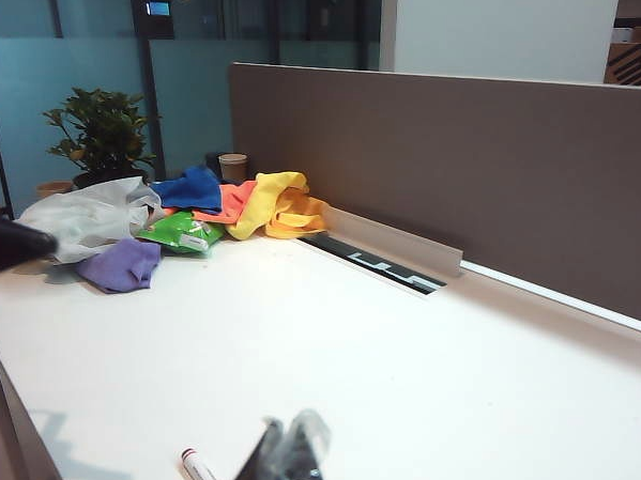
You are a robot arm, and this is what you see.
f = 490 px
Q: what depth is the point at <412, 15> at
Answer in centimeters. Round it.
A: Its depth is about 200 cm.
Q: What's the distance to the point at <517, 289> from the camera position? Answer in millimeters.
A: About 836 mm.
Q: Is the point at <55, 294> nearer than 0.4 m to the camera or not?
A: No.
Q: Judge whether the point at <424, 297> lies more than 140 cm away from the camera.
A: No.
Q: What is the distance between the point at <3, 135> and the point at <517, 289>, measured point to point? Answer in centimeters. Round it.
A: Around 287 cm.
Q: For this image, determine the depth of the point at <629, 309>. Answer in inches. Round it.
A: It's about 27 in away.
